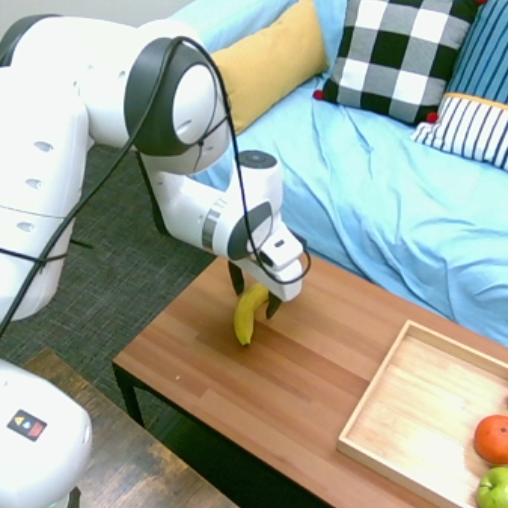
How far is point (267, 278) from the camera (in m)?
1.08
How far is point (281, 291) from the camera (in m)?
1.07
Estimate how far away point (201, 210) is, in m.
0.93
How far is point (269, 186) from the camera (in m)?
0.94
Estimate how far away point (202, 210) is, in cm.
92.5
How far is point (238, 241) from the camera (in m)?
0.91
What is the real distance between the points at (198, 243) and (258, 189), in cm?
12.6
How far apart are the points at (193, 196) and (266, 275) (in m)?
0.22
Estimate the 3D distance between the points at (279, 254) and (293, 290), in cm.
8.0
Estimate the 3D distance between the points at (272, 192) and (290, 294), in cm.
20.3
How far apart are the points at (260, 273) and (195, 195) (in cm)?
22.5
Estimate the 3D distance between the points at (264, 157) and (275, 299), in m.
0.29
